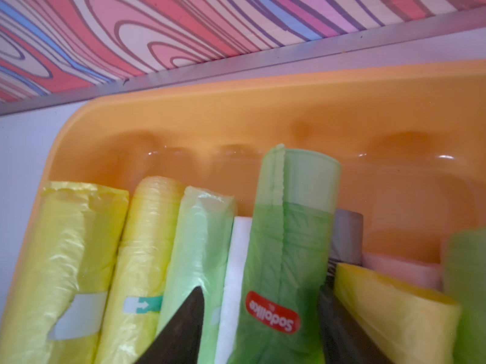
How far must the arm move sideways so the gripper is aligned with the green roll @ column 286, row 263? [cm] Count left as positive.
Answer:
-1.1
